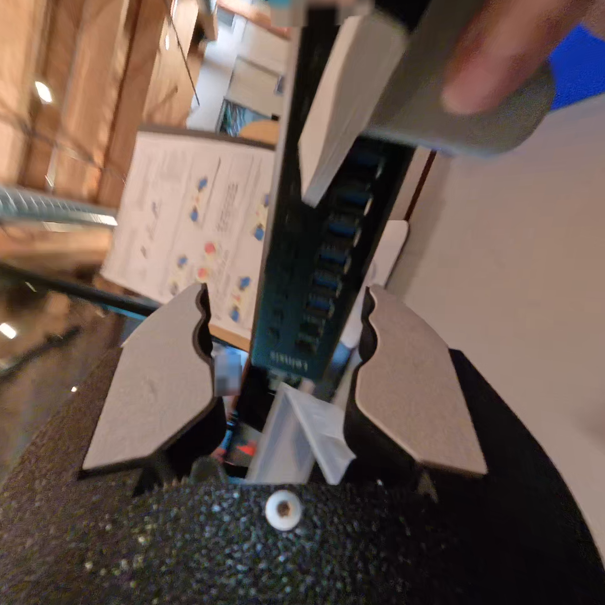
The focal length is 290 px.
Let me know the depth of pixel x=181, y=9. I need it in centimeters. Around 495.5 cm.
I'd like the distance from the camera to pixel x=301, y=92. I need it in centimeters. Around 9.9 cm.
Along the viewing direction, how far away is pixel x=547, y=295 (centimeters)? Around 23.6 cm.
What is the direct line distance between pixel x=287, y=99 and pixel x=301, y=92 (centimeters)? Around 0.6 cm.
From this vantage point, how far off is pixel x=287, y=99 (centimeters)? Around 10.3 cm.
